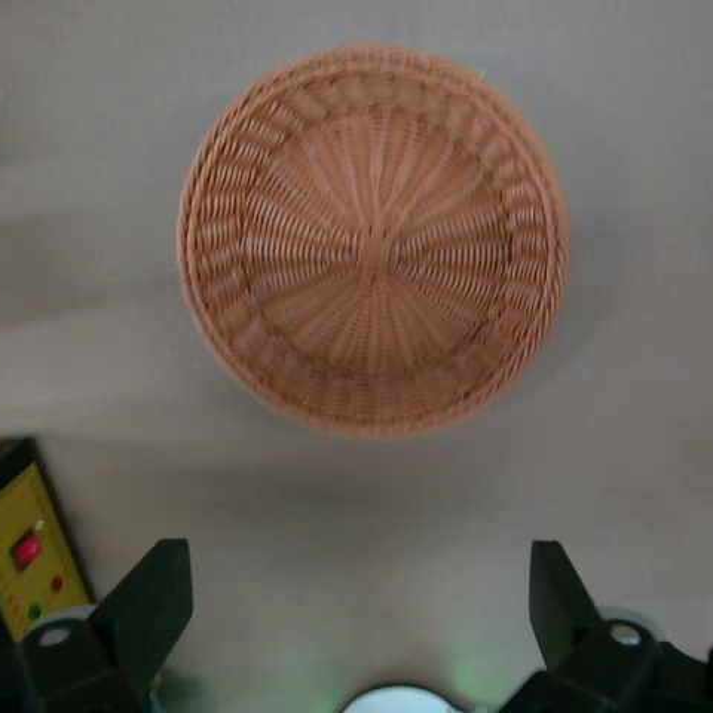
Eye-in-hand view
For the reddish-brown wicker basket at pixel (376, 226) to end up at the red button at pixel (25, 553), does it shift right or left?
left
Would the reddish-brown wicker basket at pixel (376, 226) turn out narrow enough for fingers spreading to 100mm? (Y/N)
N
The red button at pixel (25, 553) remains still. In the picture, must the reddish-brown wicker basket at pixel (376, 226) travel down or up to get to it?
down
